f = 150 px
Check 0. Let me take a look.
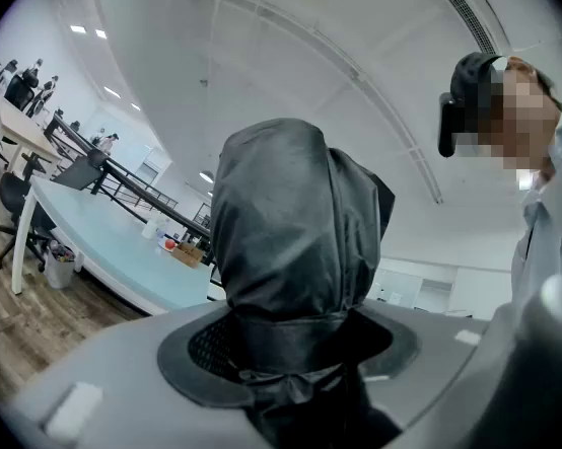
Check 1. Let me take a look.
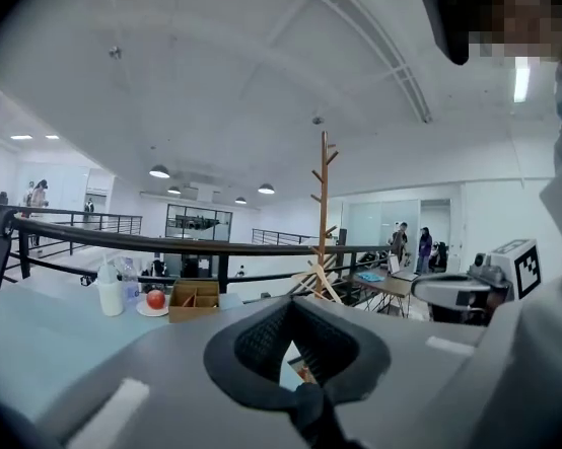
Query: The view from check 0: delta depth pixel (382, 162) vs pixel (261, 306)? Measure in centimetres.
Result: 235.6 cm.
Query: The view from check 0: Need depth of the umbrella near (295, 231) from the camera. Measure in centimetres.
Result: Estimated at 8.7 cm.
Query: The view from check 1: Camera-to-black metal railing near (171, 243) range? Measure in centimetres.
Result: The camera is 76.2 cm from the black metal railing near (171, 243).
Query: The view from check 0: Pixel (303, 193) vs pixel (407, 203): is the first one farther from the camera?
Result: no
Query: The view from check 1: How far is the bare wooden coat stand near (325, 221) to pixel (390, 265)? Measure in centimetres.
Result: 133.5 cm or so.
